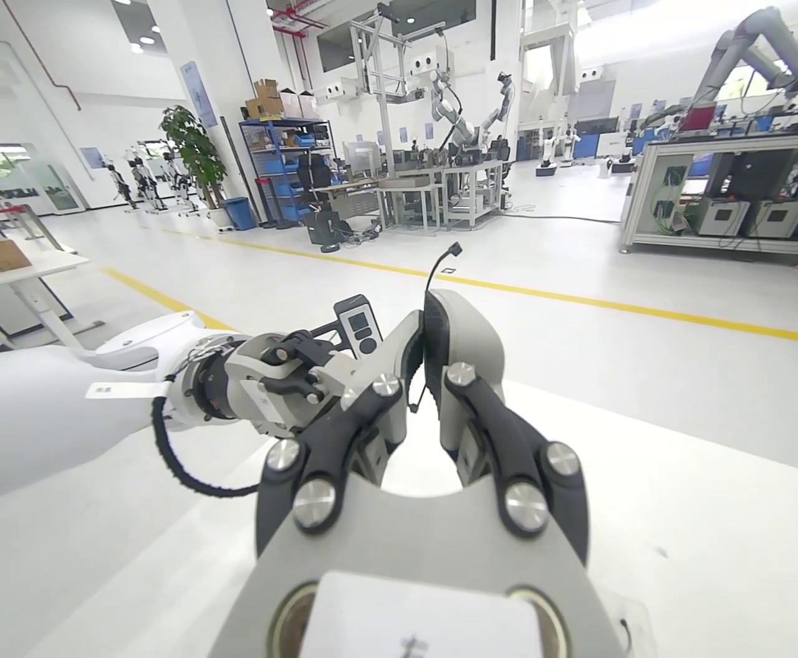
**Along the horizontal axis of the image, is the box @ column 308, row 103 left or right of the green plant?**
right

**Robot gripper fingers open to 20 centimeters: is the green plant narrow enough to fit between them? Answer yes or no.**
No.

